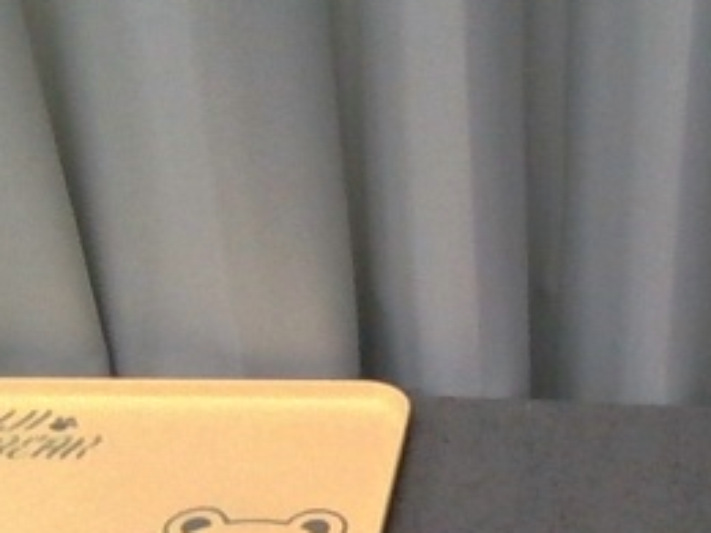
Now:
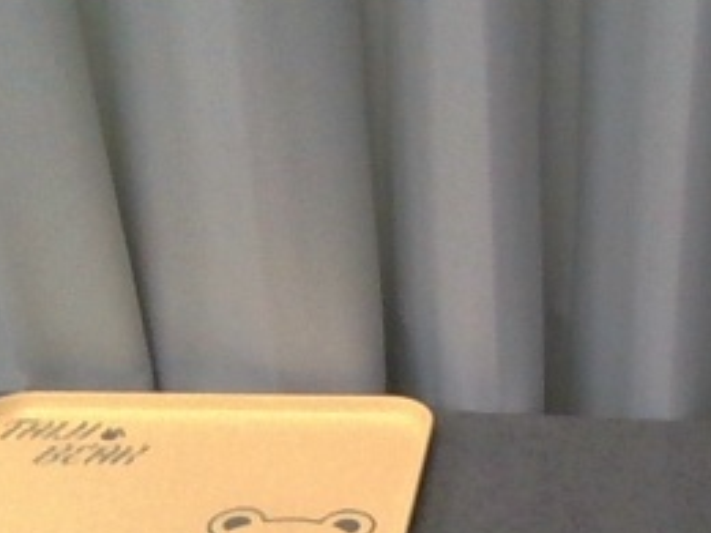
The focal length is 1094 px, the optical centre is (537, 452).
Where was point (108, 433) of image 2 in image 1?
[57, 423]
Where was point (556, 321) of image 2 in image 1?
[542, 299]
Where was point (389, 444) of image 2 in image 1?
[362, 434]
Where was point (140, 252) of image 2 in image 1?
[91, 227]
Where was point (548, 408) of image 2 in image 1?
[534, 392]
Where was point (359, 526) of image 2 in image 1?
[329, 528]
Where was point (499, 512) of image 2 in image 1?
[481, 511]
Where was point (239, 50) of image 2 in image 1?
[190, 4]
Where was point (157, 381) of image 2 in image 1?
[112, 363]
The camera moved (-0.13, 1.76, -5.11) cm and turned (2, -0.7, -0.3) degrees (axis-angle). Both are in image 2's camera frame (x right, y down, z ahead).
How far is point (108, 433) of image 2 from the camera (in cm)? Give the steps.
Same point in image 1: (57, 423)
Lens distortion: small
Without the rotation = (57, 423) rotated by (-2, 0.7, 0.3) degrees = (73, 459)
Parallax in x = 73 - 108 = -35 px
Pixels from centre = 73 - 537 = -464 px
Depth = (focal length · move right - pixels from centre · move ahead) / parallax = (1094 · (-0.13) - (-464) · (-5.11)) / (-35) = (-142.22 - 2371.04) / (-35) = -2513.26 / (-35) = 71.8 cm
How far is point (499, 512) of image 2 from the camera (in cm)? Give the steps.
Same point in image 1: (481, 511)
Lens distortion: small
Without the rotation = (481, 511) rotated by (-2, 0.7, 0.3) degrees = (494, 549)
Parallax in y = 549 - 512 = 37 px
Pixels from centre = 549 - 452 = 97 px
Depth = (focal length · move down - pixels from centre · move ahead) / parallax = (1094 · 1.76 - 97 · (-5.11)) / 37 = (1925.44 - (-495.67)) / 37 = 2421.11 / 37 = 65.4 cm
